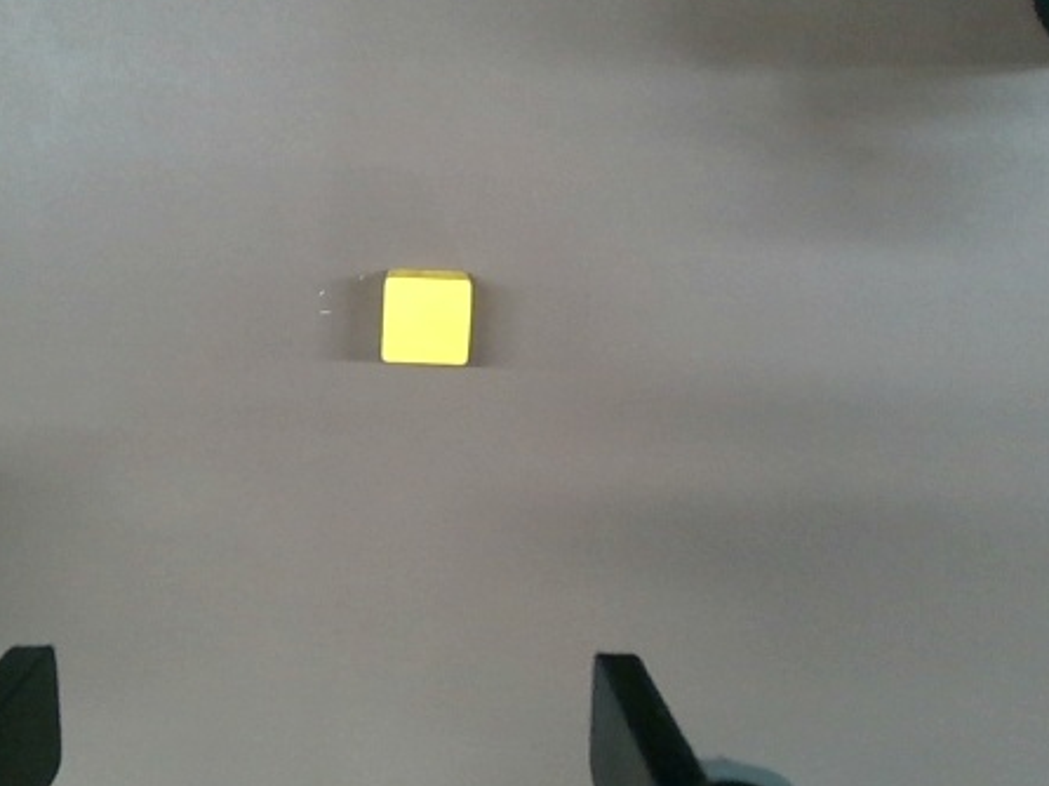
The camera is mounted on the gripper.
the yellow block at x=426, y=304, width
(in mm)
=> roughly 48 millimeters
